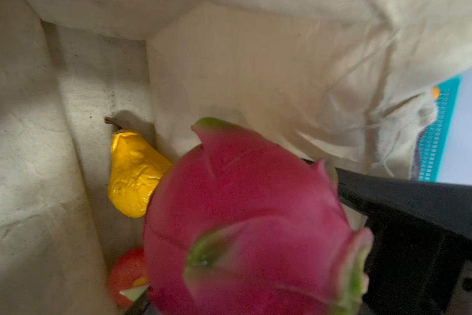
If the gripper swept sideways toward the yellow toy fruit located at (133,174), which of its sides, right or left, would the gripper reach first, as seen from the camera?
right
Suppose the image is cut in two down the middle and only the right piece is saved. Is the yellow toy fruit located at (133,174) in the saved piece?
no
